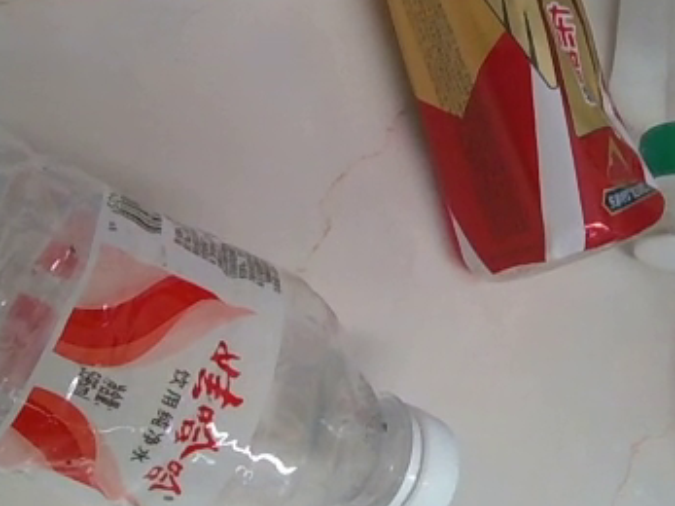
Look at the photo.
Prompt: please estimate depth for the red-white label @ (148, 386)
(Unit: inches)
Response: 5.8 in

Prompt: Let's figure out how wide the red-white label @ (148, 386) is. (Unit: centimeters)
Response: 4.5 cm

